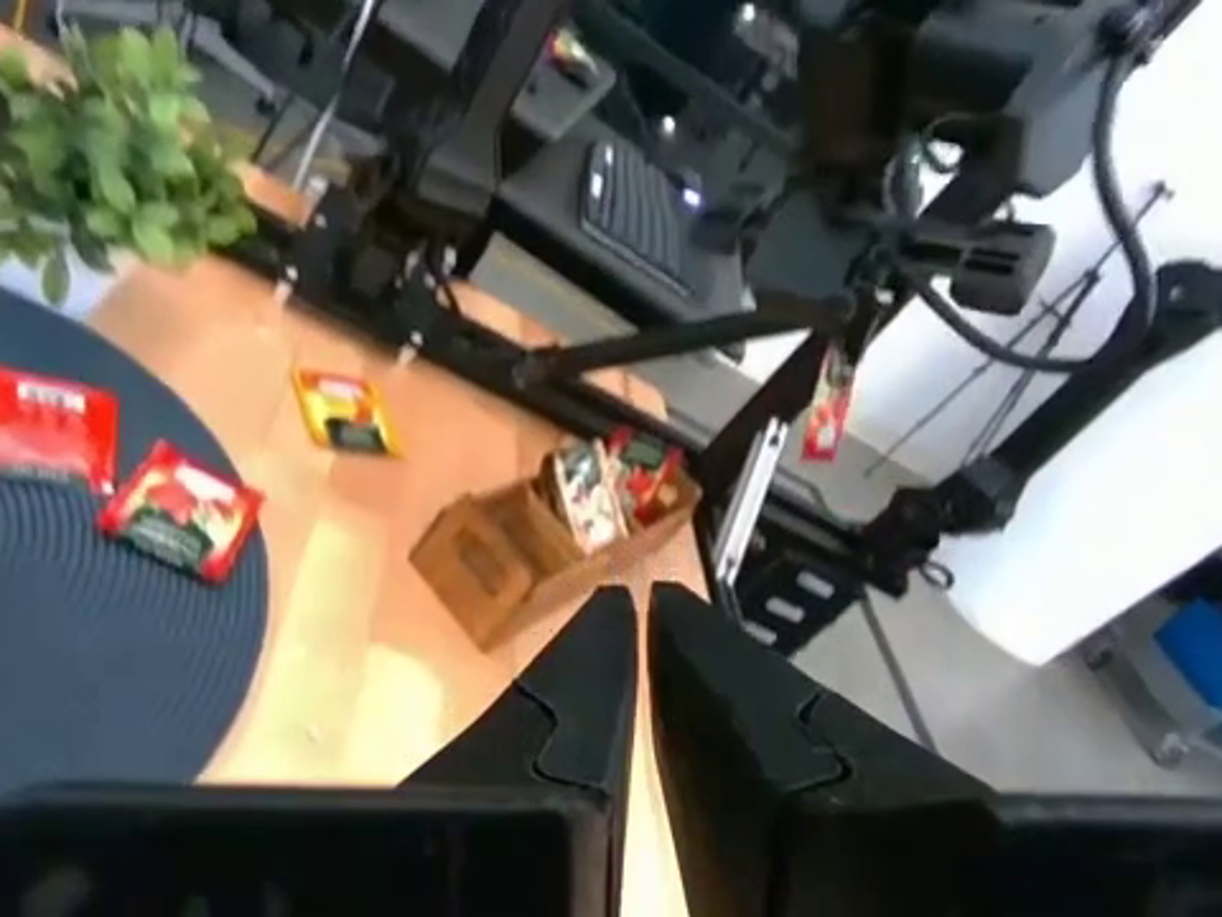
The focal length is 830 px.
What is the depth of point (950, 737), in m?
2.574
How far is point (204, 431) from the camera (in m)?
0.497
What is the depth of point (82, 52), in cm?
45.1
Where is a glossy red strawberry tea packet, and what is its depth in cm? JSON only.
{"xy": [182, 510], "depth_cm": 44.0}
